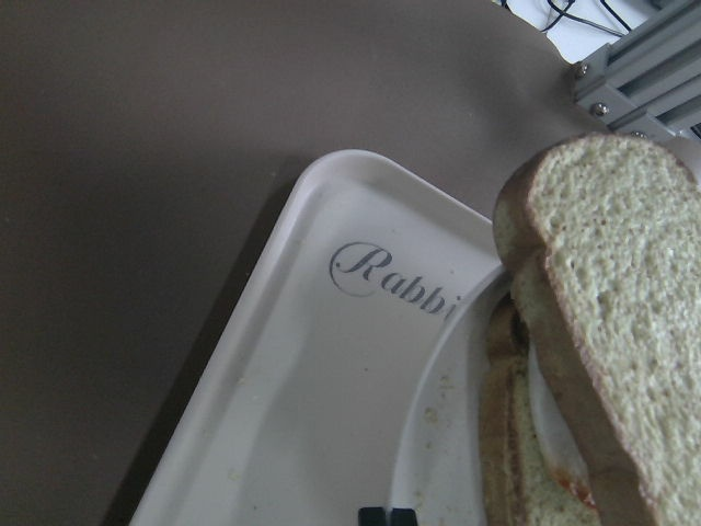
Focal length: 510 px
So how far is the spot at <73, 395> from the spot at <279, 311>?
[a] 2.2 cm
[b] 4.2 cm
[c] 7.9 cm
c
Tell which is farther away: the spot at <261, 59> or the spot at <188, 489>.
[a] the spot at <261, 59>
[b] the spot at <188, 489>
a
Which is closer to the camera if you compare the spot at <279, 311> and the spot at <73, 395>?
[a] the spot at <279, 311>
[b] the spot at <73, 395>
b
